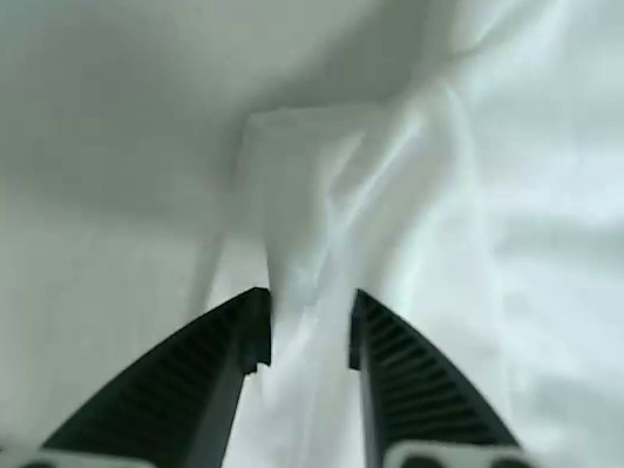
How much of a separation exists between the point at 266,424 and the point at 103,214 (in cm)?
7.5

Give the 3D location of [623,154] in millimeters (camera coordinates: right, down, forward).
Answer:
(83, -21, 143)

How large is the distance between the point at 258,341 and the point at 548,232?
8.6 cm

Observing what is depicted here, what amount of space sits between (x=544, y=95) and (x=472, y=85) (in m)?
0.020

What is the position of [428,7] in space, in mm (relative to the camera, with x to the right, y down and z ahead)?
(28, -53, 126)

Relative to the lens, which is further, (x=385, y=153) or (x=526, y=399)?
(x=526, y=399)

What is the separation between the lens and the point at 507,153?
0.455ft

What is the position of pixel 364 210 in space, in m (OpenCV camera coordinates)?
(0.014, -0.006, 0.137)

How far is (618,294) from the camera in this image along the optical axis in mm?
159

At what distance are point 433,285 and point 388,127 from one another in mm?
46

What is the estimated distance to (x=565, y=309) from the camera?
0.522ft

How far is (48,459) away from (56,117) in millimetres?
83

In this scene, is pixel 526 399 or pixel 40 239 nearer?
pixel 40 239

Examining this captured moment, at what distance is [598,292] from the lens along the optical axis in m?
0.158

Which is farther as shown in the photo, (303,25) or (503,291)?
(503,291)

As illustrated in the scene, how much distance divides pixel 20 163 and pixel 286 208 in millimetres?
66

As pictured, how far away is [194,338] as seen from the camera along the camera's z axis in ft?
0.363

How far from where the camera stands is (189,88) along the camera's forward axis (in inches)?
4.98

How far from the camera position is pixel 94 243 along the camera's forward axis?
138 mm

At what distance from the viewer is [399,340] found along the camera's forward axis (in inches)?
4.41

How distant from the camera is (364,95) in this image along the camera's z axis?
13.2 cm
